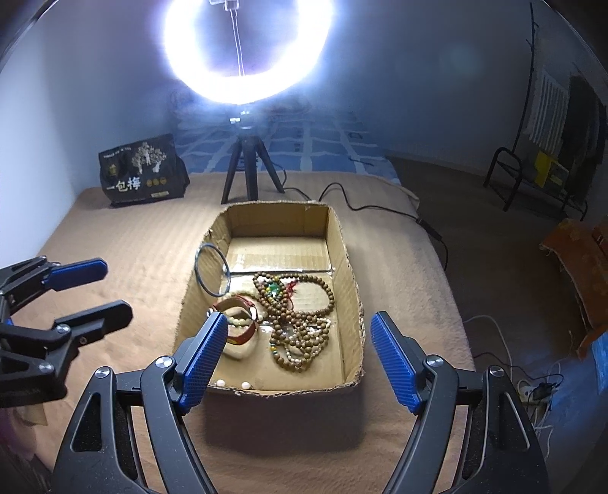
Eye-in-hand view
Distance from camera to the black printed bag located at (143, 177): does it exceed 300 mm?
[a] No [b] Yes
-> b
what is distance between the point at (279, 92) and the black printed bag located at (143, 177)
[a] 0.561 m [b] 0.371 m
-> b
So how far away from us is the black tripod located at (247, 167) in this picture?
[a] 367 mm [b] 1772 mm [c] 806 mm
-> a
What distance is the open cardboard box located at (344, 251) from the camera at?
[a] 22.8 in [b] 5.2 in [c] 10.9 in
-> c
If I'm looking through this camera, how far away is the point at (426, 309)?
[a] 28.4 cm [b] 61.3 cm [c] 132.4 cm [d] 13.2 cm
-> a
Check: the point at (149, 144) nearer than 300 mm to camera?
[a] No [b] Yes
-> a
